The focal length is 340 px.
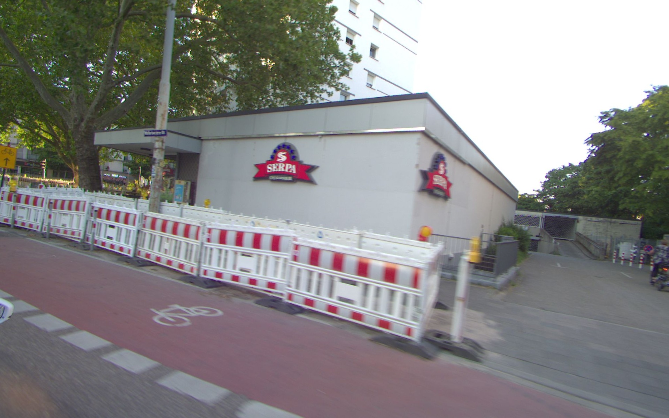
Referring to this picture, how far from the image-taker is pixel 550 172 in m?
63.9

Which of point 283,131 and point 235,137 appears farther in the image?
point 235,137

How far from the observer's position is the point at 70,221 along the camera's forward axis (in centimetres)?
879

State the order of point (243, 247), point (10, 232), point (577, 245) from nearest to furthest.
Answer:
point (243, 247) < point (10, 232) < point (577, 245)

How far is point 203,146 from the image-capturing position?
1357 centimetres

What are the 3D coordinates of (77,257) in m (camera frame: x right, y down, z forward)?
(-5.40, 0.79, 7.19)

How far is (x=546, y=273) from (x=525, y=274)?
1.94 m

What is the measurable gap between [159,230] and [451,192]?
8.71m

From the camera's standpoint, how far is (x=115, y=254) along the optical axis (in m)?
8.01

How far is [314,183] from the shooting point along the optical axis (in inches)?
411

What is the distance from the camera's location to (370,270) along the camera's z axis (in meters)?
4.60

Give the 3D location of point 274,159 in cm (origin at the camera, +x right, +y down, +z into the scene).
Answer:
(-206, -188, 1139)

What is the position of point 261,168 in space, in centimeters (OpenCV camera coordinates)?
(-250, -163, 1156)

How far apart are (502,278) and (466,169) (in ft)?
15.9

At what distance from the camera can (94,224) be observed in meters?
8.02

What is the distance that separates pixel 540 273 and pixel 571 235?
29993 mm

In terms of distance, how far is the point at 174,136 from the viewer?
1265cm

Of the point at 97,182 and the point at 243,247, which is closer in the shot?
the point at 243,247

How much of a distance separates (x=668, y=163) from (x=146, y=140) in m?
24.3

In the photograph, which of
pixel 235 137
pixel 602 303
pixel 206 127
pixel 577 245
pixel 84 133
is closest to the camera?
pixel 602 303

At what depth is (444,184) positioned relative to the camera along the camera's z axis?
10197 millimetres

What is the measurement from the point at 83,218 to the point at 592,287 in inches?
591
